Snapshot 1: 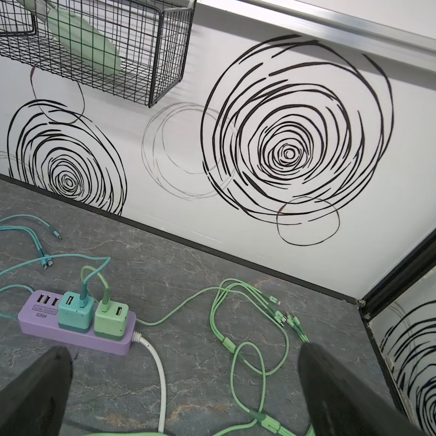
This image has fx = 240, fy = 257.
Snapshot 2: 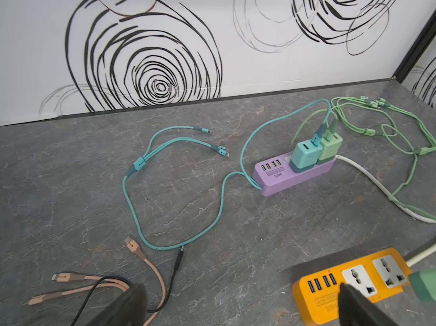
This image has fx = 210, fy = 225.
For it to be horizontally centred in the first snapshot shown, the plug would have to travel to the right.
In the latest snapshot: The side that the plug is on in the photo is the right.
